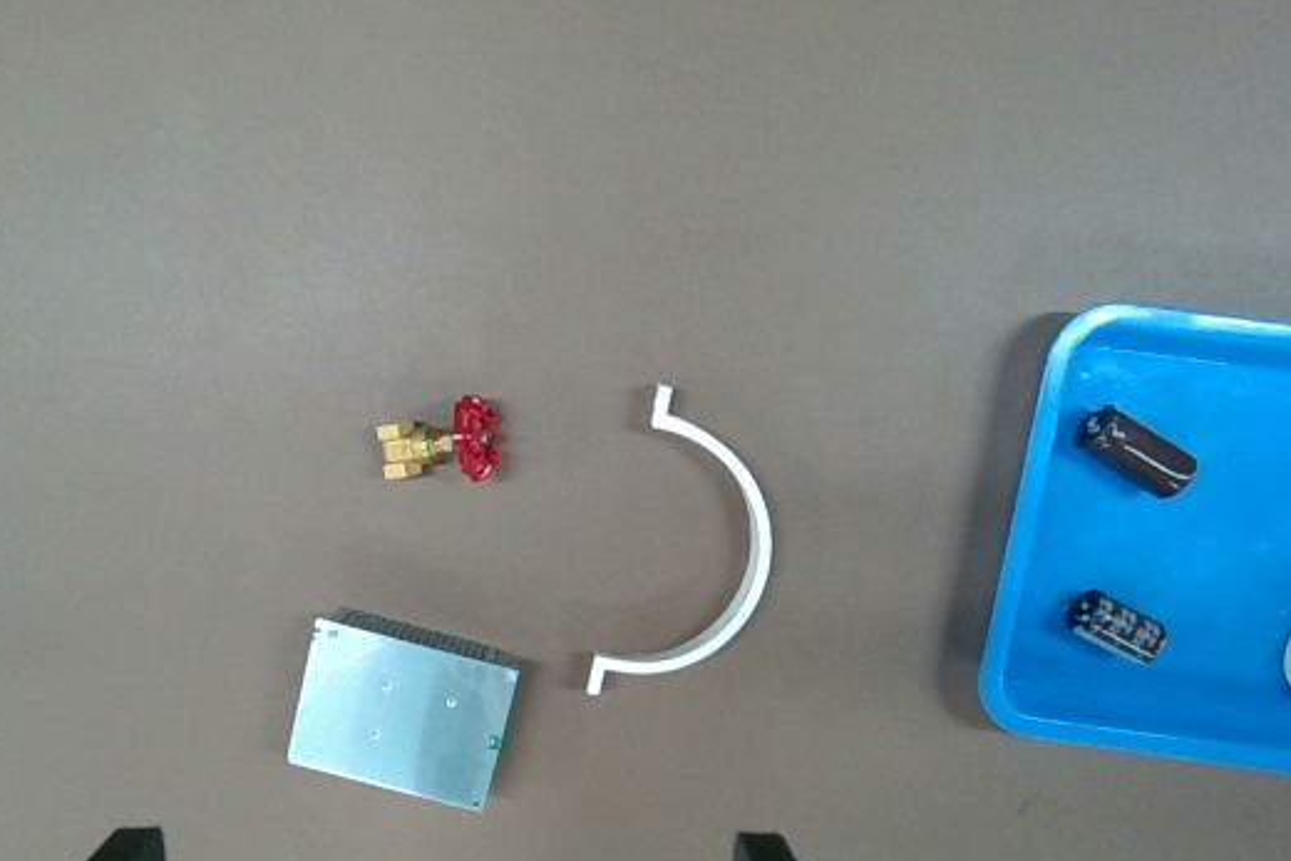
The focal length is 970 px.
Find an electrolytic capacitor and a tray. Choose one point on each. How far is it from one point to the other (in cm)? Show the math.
Electrolytic capacitor: at (1123, 442), depth ≈ 56.1 cm
Tray: at (1200, 559), depth ≈ 59.3 cm
Gap in the image plane ≈ 9.8 cm
Depth gap = 59.3 - 56.1 = 3.2 cm
Straight-line distance = √(gap in the image plane² + depth gap²) = √(9.8² + 3.2²) = 10.3 cm
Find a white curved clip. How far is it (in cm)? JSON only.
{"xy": [664, 661], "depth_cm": 60.2}
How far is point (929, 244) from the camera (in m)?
0.576
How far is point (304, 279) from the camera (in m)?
0.602
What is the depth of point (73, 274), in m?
0.611
